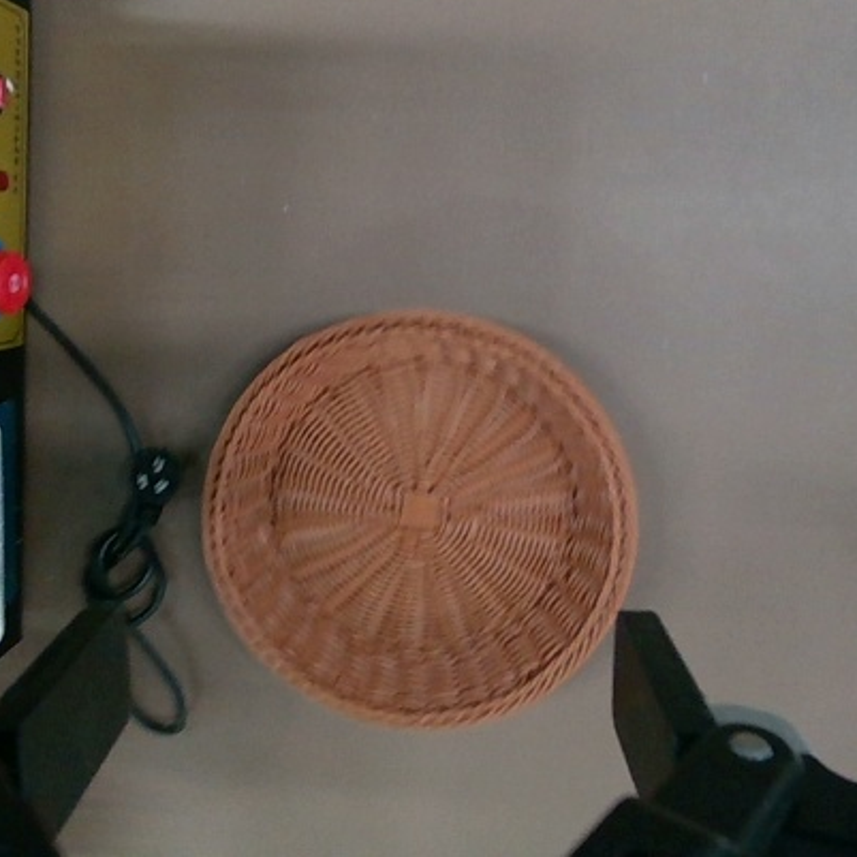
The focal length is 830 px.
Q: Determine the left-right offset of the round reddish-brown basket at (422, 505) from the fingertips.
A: right: 0.2 cm
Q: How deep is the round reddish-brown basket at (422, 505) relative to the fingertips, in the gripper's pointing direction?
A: 41.5 cm
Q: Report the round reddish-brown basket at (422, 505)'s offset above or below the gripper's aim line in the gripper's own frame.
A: down: 12.5 cm
